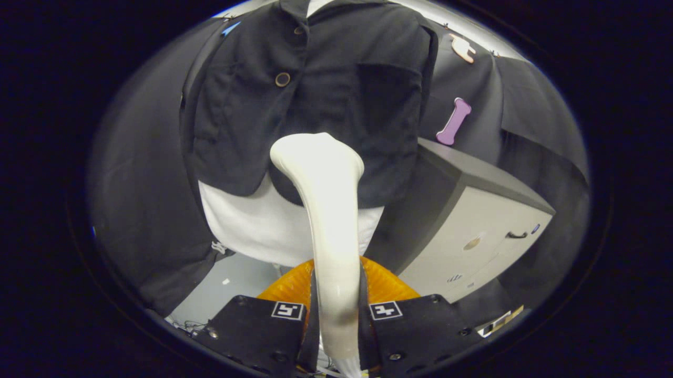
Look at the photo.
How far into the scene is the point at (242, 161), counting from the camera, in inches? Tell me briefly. The depth of the point at (242, 161) is 7.7 in.
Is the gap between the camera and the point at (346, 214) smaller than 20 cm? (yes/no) Yes.
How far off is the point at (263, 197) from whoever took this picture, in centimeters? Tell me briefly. The z-distance from the camera to the point at (263, 197) is 23.3 cm.
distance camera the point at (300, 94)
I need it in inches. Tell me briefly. The range from the camera to the point at (300, 94) is 6.7 in.
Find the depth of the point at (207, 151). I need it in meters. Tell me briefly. Measured from the camera, the point at (207, 151) is 0.192 m away.
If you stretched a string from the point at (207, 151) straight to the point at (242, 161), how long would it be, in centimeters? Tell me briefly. The point at (242, 161) lies at a distance from the point at (207, 151) of about 7.6 cm.
